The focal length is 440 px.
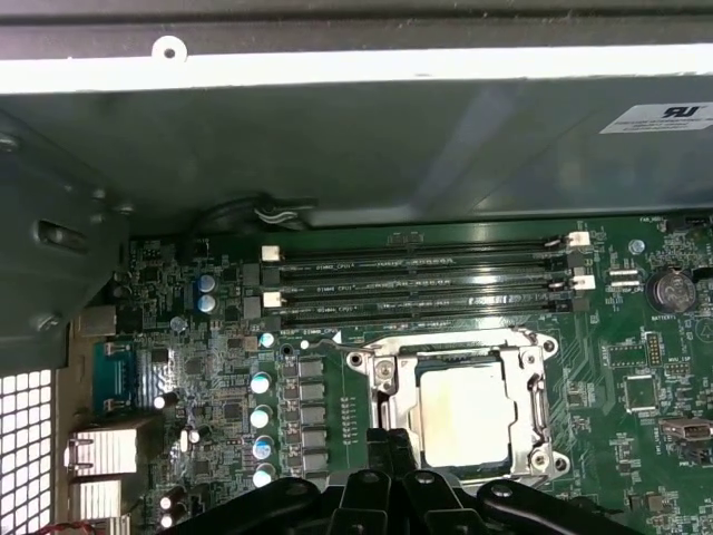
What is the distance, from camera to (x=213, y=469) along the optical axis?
0.199 metres

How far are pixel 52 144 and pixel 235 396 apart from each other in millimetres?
132

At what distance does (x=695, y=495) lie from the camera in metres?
0.211

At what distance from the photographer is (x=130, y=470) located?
170 mm

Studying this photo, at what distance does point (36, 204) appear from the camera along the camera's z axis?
4.58 inches

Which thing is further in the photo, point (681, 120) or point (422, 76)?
point (681, 120)

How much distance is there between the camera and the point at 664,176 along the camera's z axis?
0.169m

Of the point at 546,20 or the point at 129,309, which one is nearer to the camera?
the point at 546,20

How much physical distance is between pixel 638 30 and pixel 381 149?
0.068 m

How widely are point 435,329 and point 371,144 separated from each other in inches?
4.48

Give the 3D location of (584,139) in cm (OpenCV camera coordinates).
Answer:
(6.6, -3.9, 12.7)

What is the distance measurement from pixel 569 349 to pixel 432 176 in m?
0.123

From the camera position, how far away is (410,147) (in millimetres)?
125

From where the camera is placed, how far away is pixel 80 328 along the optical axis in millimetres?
178

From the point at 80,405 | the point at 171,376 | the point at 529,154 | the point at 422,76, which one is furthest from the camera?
the point at 171,376

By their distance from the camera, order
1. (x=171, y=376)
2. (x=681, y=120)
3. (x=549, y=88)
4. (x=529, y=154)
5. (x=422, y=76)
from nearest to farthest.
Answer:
(x=422, y=76)
(x=549, y=88)
(x=681, y=120)
(x=529, y=154)
(x=171, y=376)

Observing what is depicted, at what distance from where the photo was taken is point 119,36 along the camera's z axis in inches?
2.53

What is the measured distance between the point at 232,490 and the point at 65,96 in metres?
0.183

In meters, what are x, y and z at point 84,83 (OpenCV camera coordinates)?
(-0.040, -0.028, 0.064)

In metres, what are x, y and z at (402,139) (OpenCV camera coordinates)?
(0.013, -0.036, 0.120)

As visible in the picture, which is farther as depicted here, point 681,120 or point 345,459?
point 345,459

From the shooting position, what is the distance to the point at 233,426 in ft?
0.661

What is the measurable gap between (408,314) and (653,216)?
0.140 metres
